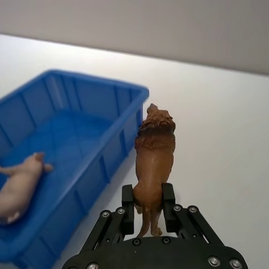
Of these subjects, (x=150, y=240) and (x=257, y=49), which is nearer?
(x=150, y=240)

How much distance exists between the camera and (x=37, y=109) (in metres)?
0.347

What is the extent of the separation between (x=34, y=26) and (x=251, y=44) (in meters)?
0.587

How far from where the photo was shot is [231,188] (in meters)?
0.258

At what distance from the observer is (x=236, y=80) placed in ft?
1.479

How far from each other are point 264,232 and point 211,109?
0.715 ft

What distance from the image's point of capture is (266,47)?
1.428 feet

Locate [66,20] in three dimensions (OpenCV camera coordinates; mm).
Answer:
(-182, -307, 599)

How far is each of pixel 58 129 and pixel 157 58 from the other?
32.8 cm

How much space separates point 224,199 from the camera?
0.814 ft

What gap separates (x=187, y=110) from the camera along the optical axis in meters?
0.382

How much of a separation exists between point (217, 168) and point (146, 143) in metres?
0.151

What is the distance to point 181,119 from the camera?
1.193ft

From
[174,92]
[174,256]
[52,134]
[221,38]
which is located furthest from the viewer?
[221,38]

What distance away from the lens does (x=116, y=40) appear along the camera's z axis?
574 millimetres

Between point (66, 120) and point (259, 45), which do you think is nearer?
point (66, 120)

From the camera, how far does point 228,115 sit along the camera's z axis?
36.6 centimetres

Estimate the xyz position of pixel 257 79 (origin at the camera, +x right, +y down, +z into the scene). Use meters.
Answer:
(0.257, -0.114, 0.449)

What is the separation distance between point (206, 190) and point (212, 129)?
0.115 metres

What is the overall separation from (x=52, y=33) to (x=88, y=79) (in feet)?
1.361

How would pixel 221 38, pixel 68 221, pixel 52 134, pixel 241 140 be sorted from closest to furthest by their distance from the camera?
pixel 68 221
pixel 241 140
pixel 52 134
pixel 221 38

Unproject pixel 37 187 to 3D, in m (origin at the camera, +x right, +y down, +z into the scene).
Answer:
(-0.119, 0.065, 0.273)

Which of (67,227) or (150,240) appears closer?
(150,240)
